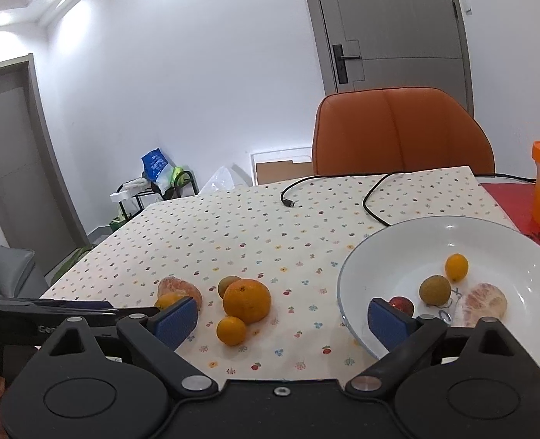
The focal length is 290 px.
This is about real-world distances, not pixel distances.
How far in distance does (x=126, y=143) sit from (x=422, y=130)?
2.137 metres

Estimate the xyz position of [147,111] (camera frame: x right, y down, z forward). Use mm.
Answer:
(-902, -800, 1889)

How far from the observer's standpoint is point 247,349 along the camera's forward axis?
225mm

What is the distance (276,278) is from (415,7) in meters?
1.719

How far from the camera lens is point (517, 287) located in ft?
0.606

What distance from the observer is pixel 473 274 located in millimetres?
224

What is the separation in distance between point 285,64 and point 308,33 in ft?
0.800

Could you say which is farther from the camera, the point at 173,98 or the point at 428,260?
the point at 173,98

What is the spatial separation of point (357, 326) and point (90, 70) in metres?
2.628

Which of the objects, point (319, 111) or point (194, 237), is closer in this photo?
point (194, 237)

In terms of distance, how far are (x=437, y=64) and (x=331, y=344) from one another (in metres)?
1.701

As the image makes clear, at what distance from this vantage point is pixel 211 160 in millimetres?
1952

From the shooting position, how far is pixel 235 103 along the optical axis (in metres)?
1.728

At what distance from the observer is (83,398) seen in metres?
0.042

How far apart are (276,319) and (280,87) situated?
63.96 inches

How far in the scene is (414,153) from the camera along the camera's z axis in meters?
0.639

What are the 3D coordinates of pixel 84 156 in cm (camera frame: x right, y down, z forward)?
(-171.8, -59.8, 224.3)

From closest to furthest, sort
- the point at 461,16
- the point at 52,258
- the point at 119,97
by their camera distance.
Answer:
the point at 461,16, the point at 119,97, the point at 52,258

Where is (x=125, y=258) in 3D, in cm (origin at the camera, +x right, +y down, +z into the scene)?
(-23.9, 6.2, 43.1)

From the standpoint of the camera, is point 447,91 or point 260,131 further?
point 260,131

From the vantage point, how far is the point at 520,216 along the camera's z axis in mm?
299

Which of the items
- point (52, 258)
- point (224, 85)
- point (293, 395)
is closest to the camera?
point (293, 395)

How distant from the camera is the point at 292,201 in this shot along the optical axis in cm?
46.7
